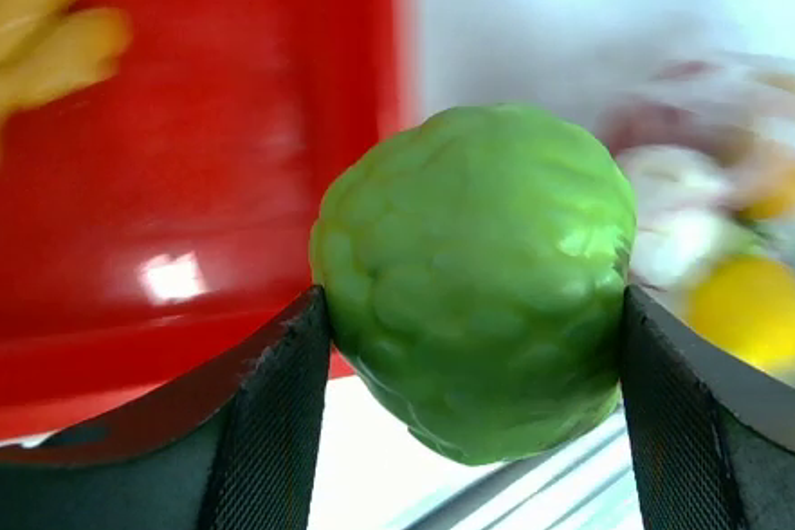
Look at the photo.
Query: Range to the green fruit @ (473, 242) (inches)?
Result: around 4.6 inches
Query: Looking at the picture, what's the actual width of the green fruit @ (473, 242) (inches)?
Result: around 2.3 inches
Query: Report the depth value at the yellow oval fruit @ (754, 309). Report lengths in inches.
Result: around 13.2 inches
